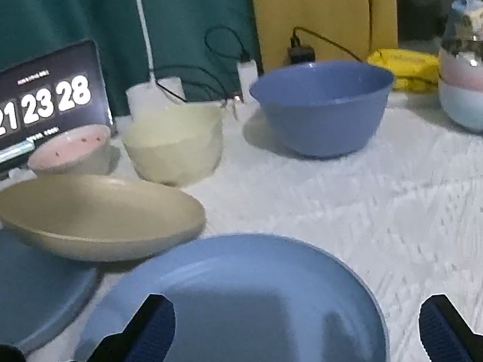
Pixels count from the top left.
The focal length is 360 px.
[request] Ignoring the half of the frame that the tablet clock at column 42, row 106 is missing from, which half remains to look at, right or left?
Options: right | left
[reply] left
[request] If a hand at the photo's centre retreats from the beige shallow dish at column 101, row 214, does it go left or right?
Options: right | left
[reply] right
